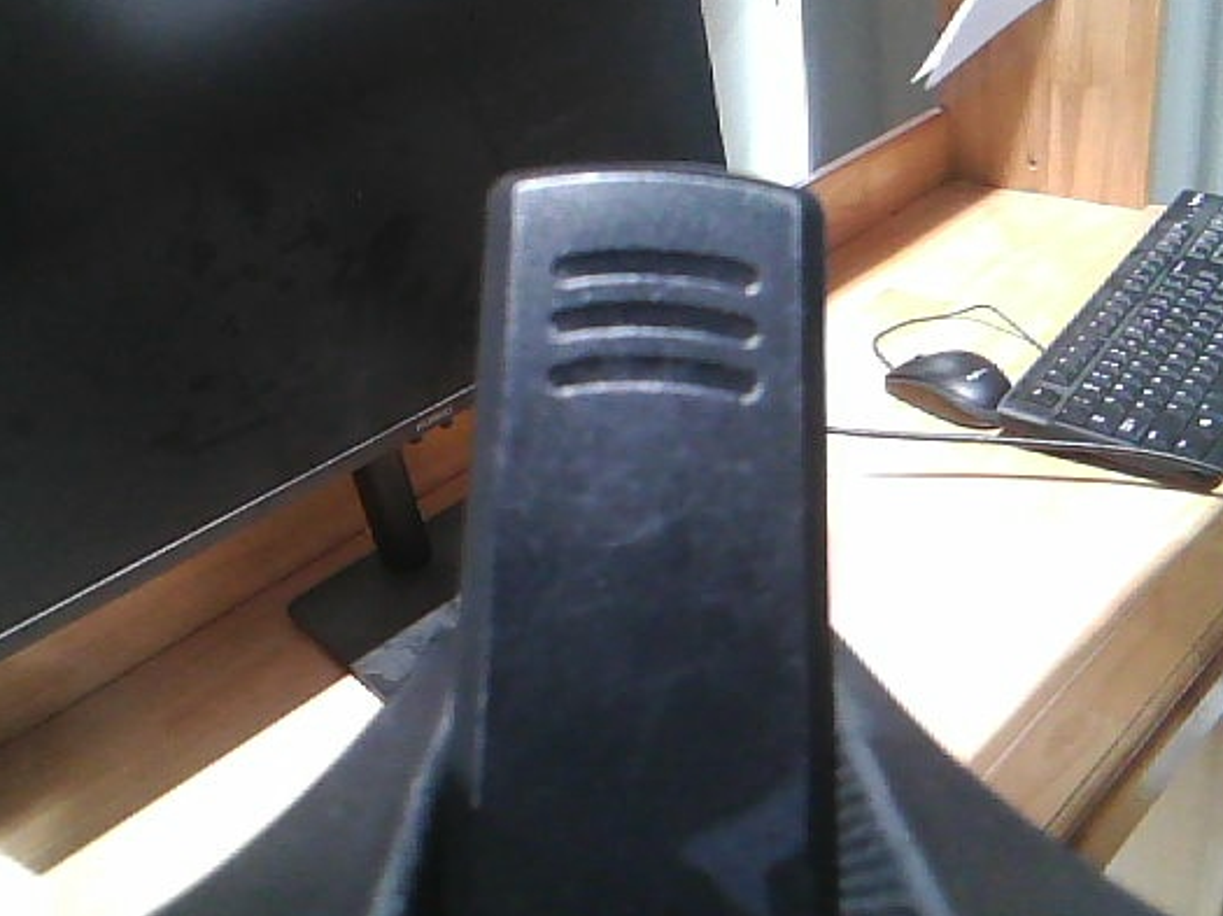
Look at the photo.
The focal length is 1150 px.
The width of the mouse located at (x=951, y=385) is 55 millimetres.
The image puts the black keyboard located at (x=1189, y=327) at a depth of 874 millimetres.
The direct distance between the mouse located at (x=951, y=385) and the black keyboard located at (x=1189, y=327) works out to 191 millimetres.
